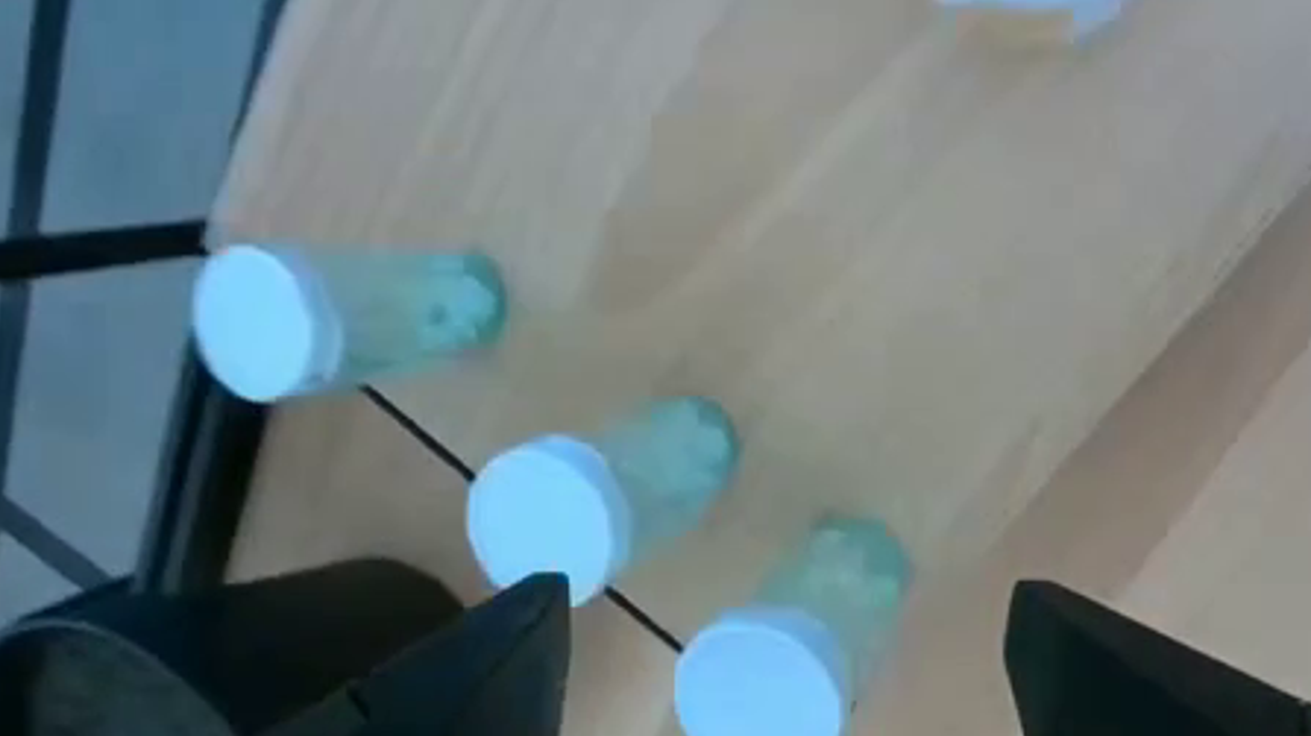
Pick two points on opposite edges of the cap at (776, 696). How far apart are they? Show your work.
Physical size ~ 2.6 cm
Edges: (676, 696), (849, 696)
Size in pixels = 849 - 676 = 173 px
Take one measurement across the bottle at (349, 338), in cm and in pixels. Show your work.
Physical size ~ 2.4 cm
Edges: (349, 253), (349, 385)
Size in pixels = 385 - 253 = 132 px
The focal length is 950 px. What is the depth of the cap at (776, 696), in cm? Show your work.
Depth = focal length * physical size / size in pixels = 950 * 2.6 / 173 = 14.3 cm
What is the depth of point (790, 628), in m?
0.14
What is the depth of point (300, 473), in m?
0.30
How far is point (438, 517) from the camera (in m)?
0.29
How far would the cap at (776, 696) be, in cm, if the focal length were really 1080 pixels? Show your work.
Depth = focal length * physical size / size in pixels = 1080 * 2.6 / 173 = 16.2 cm
